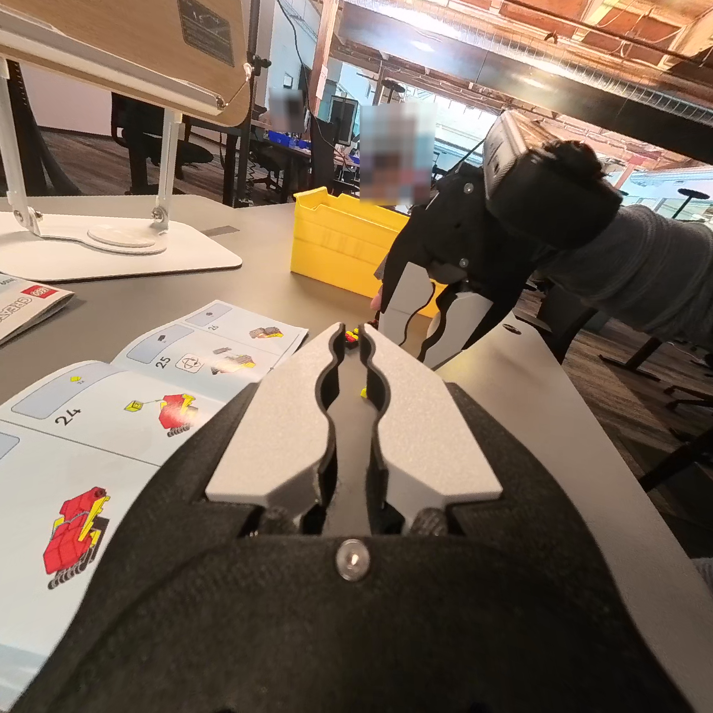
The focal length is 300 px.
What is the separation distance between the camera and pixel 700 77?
3848mm

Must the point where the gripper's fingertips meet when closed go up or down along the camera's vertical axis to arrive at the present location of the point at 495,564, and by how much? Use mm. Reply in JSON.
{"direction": "down", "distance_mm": 50}

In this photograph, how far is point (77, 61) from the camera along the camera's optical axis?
22.8 centimetres

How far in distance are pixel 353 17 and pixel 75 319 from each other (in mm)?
6923

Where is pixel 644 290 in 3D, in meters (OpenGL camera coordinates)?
(0.234, 0.054, -0.244)

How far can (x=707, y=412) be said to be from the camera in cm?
253.7

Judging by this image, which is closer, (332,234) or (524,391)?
(524,391)

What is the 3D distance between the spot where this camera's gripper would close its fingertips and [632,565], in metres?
0.25

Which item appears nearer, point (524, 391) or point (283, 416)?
point (283, 416)

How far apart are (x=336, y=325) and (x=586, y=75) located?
6406 millimetres

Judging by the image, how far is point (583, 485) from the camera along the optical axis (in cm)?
25.3

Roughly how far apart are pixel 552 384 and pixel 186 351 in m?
0.43

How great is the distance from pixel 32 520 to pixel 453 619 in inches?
6.41

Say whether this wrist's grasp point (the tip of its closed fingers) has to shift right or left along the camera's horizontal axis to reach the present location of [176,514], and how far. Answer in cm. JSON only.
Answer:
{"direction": "left", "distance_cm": 3.7}

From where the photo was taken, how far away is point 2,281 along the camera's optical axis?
219 millimetres

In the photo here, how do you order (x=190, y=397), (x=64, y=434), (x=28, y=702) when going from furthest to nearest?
(x=190, y=397)
(x=64, y=434)
(x=28, y=702)

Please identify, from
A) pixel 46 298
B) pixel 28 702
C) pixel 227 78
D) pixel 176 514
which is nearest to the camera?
pixel 28 702

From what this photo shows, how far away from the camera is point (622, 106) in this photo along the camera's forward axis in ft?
14.13

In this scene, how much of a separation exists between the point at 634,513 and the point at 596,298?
18.1 cm

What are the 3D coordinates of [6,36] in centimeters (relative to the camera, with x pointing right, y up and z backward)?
(-22.9, 21.0, -19.6)

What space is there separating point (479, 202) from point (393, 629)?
20.1 cm

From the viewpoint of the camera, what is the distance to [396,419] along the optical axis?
0.08 meters

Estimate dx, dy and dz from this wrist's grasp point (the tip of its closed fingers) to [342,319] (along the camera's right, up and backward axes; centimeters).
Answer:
(-1.8, 3.0, -21.4)

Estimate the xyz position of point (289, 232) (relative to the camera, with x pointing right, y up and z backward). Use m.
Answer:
(-0.138, 0.256, -0.617)

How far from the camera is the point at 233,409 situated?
0.280 ft

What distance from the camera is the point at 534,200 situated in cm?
10.6

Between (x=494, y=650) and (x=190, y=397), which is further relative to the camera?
(x=190, y=397)
